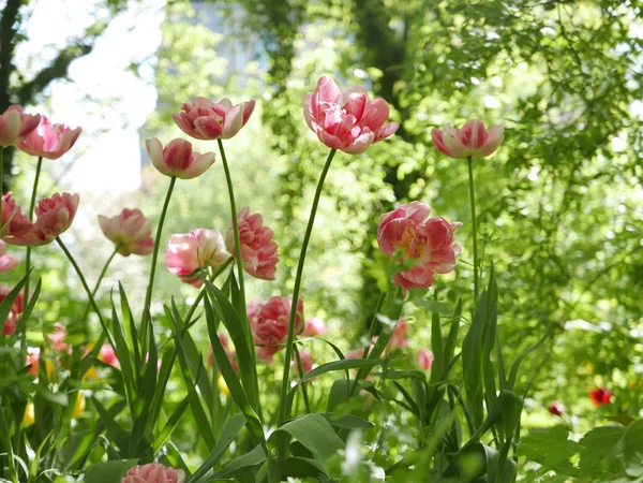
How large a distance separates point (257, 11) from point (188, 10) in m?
0.67

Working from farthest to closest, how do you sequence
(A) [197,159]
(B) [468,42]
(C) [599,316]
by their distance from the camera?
(C) [599,316], (B) [468,42], (A) [197,159]

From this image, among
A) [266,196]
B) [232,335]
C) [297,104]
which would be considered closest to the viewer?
[232,335]

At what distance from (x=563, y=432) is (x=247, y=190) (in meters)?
9.71

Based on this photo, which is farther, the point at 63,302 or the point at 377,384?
the point at 63,302

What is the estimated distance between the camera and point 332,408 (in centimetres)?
87

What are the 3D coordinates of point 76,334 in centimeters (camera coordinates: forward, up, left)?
(113, -13, 35)

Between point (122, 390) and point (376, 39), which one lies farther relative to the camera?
point (376, 39)

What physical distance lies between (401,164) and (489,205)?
68cm

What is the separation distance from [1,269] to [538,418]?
57.4 inches

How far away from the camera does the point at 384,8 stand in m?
3.09

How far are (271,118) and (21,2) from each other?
1.29m

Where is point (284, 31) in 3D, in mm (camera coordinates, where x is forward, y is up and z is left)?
(3076, 813, 144)

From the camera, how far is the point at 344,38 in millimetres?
3254

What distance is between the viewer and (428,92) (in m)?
1.69

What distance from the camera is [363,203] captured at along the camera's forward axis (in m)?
2.67

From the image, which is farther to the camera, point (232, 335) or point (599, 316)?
point (599, 316)

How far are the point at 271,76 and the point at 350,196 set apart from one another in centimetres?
64

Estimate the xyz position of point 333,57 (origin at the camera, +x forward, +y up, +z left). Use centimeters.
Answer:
(283, 66, -4)

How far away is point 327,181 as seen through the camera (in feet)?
8.99

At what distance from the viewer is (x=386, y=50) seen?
3309 millimetres

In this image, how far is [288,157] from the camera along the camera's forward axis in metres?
2.80

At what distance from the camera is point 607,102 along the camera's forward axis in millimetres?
1439
